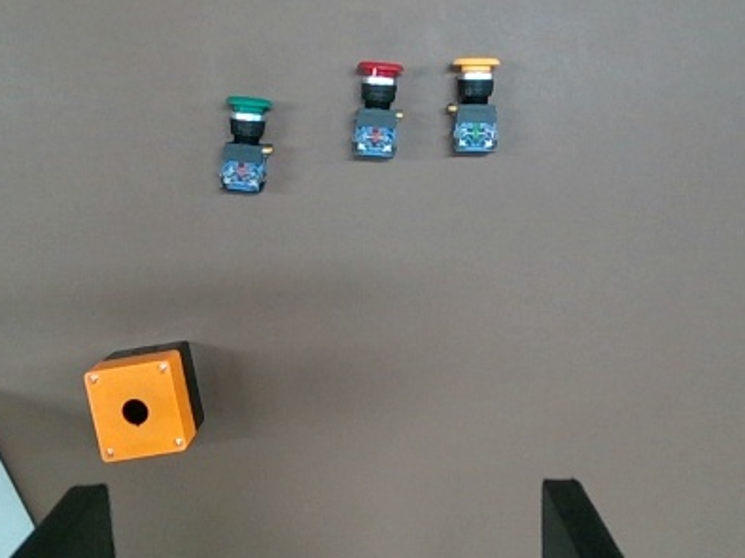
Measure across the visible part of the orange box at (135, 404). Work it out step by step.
Real size ≈ 8.7 cm
Edges: (92, 413), (198, 392)
Size in pixels = sqrt((198 - 92)^2 + (413 - 392)^2) = 108 px
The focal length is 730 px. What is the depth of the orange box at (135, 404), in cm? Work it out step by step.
Distance = focal length * real size / size in pixels = 730 * 8.7 / 108 = 58.8 cm
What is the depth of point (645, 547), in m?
0.677
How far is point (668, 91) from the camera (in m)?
0.625
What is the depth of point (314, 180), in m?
0.639
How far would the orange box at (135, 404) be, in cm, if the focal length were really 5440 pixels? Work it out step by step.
Distance = focal length * real size / size in pixels = 5440 * 8.7 / 108 = 438.2 cm
